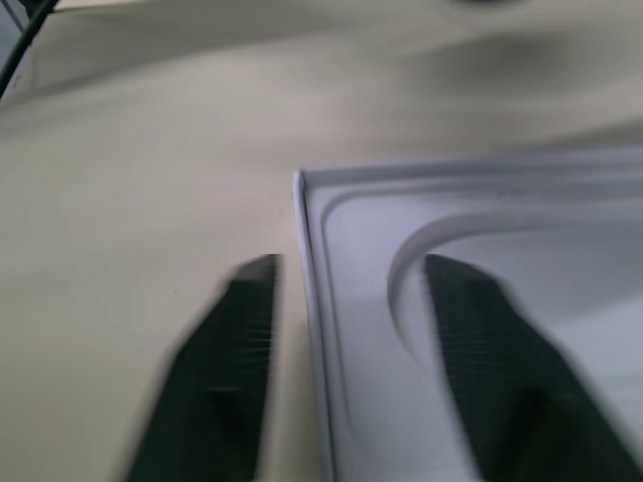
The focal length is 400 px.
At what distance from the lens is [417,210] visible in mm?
146

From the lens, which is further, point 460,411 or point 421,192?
point 421,192

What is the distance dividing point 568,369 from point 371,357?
2.07 inches

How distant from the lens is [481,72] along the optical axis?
197 millimetres

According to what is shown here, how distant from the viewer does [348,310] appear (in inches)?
4.70

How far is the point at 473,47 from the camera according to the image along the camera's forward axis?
8.32 inches

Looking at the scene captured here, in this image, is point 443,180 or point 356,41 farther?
point 356,41

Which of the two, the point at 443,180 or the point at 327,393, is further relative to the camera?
the point at 443,180

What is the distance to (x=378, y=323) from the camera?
117 millimetres

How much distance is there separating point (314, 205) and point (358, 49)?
11.1cm

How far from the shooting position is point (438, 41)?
21.4cm

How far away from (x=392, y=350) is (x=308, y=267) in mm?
37

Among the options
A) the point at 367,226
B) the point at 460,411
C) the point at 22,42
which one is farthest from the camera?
the point at 22,42

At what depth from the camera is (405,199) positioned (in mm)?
149

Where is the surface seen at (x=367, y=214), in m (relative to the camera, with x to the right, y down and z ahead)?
(0.018, -0.010, 0.145)

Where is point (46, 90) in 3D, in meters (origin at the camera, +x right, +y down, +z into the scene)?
(-0.131, -0.073, 0.191)

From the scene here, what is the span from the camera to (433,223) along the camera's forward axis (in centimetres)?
14.3

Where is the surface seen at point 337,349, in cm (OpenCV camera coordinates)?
(0.6, 3.0, 11.0)

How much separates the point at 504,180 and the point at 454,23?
124mm

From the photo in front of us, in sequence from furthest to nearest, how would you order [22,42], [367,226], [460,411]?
[22,42], [367,226], [460,411]

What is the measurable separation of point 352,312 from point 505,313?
5.4cm

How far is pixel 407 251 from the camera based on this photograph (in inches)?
5.30

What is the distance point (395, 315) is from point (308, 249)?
3.5 centimetres
